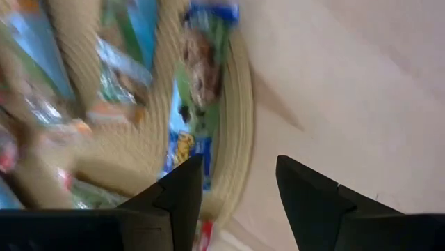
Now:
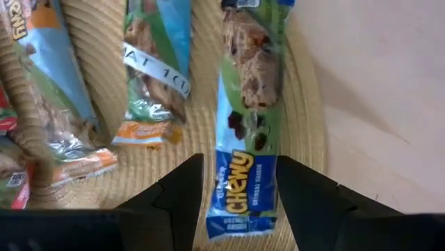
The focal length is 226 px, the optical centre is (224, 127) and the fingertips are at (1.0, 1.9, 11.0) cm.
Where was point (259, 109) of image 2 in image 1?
[201, 102]
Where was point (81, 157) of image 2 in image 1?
[59, 123]
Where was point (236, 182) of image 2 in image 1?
[180, 154]
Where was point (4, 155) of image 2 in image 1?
out of view
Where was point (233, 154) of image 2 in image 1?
[180, 133]
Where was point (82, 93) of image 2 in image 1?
[61, 72]
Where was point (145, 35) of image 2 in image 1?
[116, 33]
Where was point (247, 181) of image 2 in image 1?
[189, 154]
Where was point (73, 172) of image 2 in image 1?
[53, 135]
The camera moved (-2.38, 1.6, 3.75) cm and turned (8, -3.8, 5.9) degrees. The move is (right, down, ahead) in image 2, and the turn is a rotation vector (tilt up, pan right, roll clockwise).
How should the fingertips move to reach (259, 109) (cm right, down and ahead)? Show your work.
Match in image 1: (201, 102)
Lens distortion: small
Corrected for the turn = (201, 102) rotated by (-8, 3.8, -5.9) degrees = (215, 135)
Parallax in x = 215 - 259 = -44 px
Pixels from centre = 215 - 224 = -9 px
Depth = (focal length × move right - pixels from centre × move ahead) / parallax = (226 × (-2.38) - (-9) × 3.75) / (-44) = (-537.88 - (-33.75)) / (-44) = -504.13 / (-44) = 11.5 cm
Right of the camera = (x - centre x) × depth / focal length = (259 - 224) × 11.5 / 226 = 1.8 cm
Down from the camera = (y - centre y) × depth / focal length = (109 - 127) × 11.5 / 226 = -0.9 cm
Offset = (right, down, depth) - fingertips = (1.8, -0.9, 11.5) - (1.0, 1.9, 11.0) = (0.8, -2.8, 0.5) cm
Would closing now pinch that exact spot? no
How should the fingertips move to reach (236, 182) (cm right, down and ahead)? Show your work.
Match in image 1: (180, 154)
Lens distortion: small
Corrected for the turn = (180, 154) rotated by (-8, 3.8, -5.9) degrees = (199, 190)
Parallax in x = 199 - 236 = -37 px
Pixels from centre = 199 - 224 = -25 px
Depth = (focal length × move right - pixels from centre × move ahead) / parallax = (226 × (-2.38) - (-25) × 3.75) / (-37) = (-537.88 - (-93.75)) / (-37) = -444.13 / (-37) = 12.0 cm
Right of the camera = (x - centre x) × depth / focal length = (236 - 224) × 12.0 / 226 = 0.6 cm
Down from the camera = (y - centre y) × depth / focal length = (182 - 127) × 12.0 / 226 = 2.9 cm
Offset = (right, down, depth) - fingertips = (0.6, 2.9, 12.0) - (1.0, 1.9, 11.0) = (-0.4, 1.0, 1.0) cm
Would closing now pinch that exact spot? maybe
